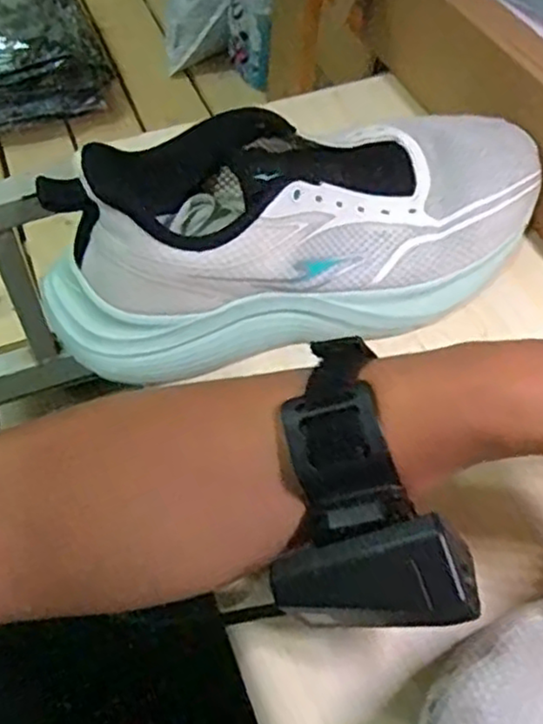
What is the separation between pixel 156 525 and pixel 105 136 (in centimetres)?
83.8

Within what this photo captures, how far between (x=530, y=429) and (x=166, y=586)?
153 millimetres

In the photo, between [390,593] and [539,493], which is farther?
[539,493]

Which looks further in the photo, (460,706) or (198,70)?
(198,70)

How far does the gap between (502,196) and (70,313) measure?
234mm

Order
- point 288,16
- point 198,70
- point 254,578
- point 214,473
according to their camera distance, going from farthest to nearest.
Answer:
point 198,70 > point 288,16 > point 254,578 > point 214,473

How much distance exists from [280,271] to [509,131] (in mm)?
163

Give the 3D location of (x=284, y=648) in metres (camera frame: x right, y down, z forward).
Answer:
(0.004, 0.116, 0.303)

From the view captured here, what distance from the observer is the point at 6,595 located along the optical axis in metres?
0.279

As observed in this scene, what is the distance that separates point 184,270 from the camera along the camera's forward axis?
313 millimetres

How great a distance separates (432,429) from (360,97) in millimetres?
343

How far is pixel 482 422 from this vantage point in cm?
25.7

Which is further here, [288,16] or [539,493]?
[288,16]

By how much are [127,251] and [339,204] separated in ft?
0.363

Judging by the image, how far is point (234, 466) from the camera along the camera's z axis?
279 millimetres

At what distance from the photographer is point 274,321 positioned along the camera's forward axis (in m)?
0.354

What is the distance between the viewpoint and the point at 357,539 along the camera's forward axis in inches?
10.54

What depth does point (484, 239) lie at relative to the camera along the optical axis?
0.376 metres

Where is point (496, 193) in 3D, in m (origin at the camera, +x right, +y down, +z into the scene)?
(0.119, -0.090, 0.374)

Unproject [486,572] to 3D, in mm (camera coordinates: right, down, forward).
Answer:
(92, 89, 325)

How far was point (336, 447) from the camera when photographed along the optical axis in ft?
0.878

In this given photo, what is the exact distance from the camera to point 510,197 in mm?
375

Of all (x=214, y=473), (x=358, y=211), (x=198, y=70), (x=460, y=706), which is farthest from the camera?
(x=198, y=70)
